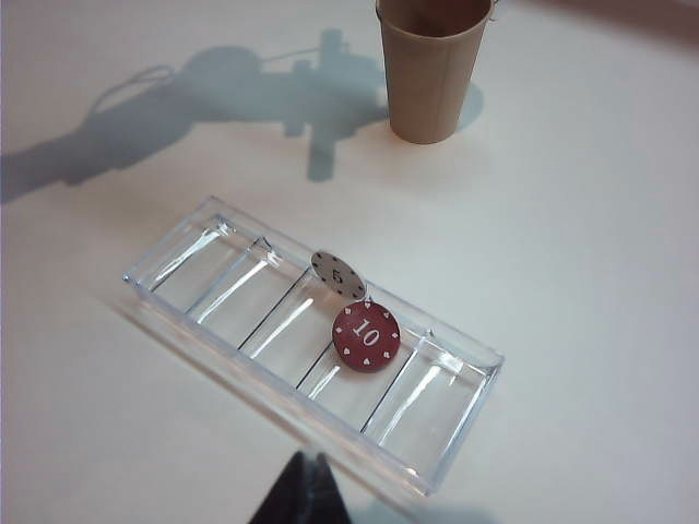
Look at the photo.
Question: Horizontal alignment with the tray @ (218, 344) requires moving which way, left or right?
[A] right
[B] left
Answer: [B] left

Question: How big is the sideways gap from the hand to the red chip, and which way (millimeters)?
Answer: 12 millimetres right.

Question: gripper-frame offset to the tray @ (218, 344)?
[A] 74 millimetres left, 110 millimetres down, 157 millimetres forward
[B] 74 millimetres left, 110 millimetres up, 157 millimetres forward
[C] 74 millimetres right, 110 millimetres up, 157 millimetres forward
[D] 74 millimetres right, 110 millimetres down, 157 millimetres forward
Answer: [A] 74 millimetres left, 110 millimetres down, 157 millimetres forward

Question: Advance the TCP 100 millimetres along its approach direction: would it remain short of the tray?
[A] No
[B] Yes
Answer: [B] Yes

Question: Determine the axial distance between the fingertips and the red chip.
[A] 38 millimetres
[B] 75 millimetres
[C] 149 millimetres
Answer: [C] 149 millimetres

